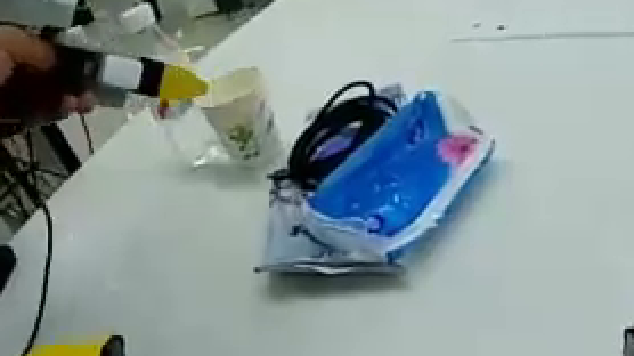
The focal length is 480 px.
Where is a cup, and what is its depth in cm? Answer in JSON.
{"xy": [236, 103], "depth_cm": 41.2}
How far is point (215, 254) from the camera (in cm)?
36.7
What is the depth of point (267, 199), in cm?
40.9
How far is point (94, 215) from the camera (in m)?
0.47
